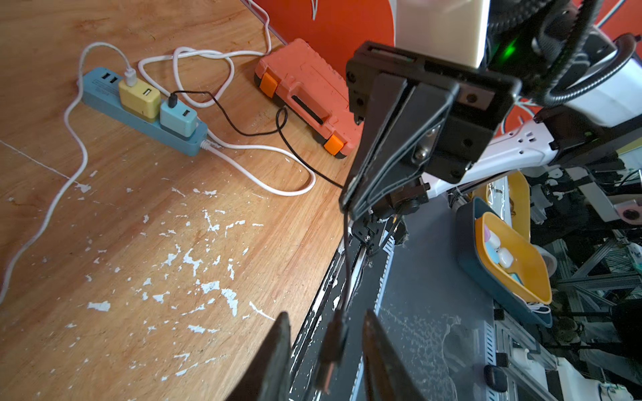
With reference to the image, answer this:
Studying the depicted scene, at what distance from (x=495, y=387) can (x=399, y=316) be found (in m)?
0.29

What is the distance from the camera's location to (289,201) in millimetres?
435

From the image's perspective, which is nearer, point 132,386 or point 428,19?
point 428,19

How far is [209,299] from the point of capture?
307 mm

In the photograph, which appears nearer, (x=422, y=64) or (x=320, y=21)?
(x=422, y=64)

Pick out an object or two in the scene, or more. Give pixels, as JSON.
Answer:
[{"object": "black cable", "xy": [242, 133]}]

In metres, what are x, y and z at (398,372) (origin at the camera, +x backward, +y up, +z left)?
(-0.064, -0.048, -0.021)

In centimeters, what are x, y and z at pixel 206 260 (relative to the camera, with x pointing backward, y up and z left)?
(-32.4, -9.0, 17.1)

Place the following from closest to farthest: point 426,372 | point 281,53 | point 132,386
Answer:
point 132,386 → point 426,372 → point 281,53

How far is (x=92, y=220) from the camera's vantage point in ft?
0.91

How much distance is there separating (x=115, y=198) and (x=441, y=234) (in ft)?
2.35

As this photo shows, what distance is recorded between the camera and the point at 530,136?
353 millimetres

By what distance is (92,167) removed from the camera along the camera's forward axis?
0.980 feet

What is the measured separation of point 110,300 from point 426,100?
372 millimetres

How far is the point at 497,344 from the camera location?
58.7cm

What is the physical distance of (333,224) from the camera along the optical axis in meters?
0.47

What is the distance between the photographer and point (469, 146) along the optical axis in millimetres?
157

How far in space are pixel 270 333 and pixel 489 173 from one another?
1.459ft
